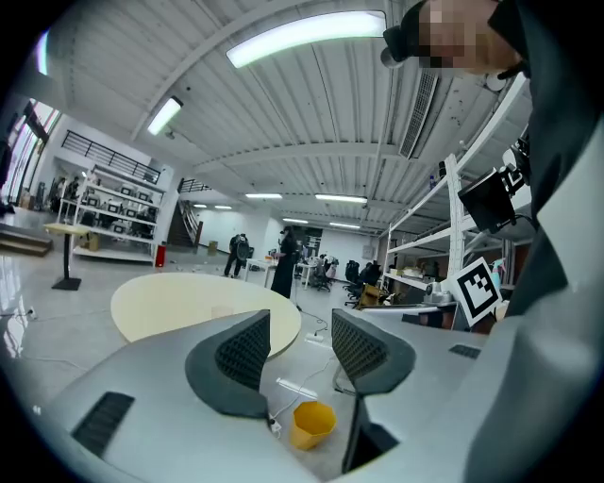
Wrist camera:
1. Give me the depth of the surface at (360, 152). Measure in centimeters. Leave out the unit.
189
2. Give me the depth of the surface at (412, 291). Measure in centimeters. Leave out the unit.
111
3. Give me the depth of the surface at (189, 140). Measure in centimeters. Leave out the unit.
202
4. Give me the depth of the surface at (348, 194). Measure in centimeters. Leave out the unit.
380
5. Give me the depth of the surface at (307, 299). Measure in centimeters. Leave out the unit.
346
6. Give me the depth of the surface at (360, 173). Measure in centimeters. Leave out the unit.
272
